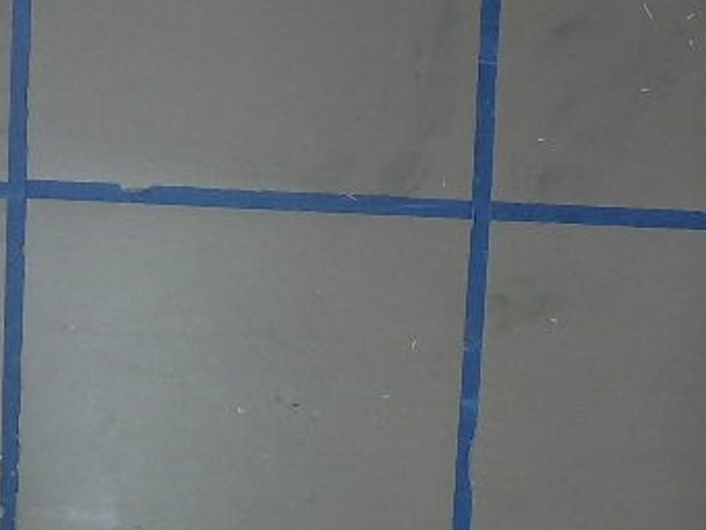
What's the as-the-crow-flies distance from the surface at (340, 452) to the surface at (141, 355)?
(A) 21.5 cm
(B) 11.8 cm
(B) 11.8 cm
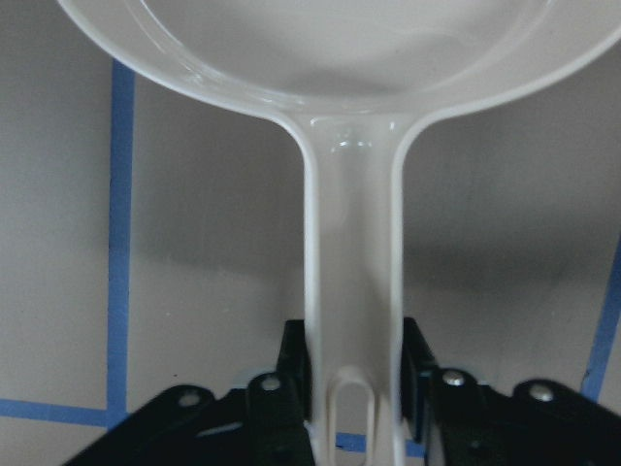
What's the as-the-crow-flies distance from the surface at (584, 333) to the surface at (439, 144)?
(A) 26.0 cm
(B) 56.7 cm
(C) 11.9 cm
(C) 11.9 cm
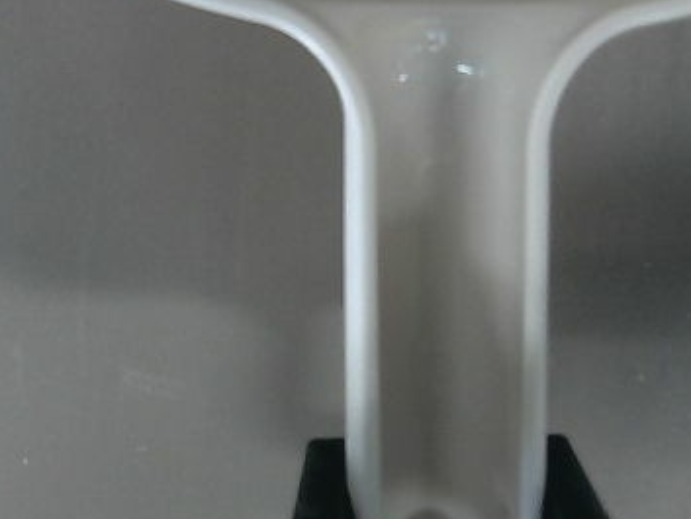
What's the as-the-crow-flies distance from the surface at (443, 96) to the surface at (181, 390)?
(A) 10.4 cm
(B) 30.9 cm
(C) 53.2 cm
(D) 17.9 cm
(A) 10.4 cm
